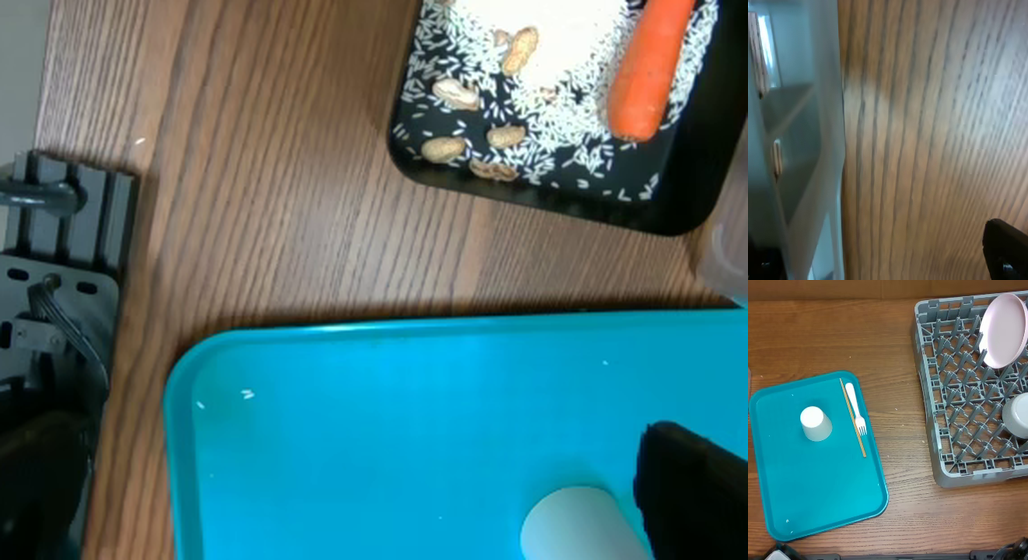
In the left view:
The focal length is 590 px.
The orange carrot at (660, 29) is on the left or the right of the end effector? Confirmed: right.
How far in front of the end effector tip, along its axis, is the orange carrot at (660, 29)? Approx. 256 millimeters.
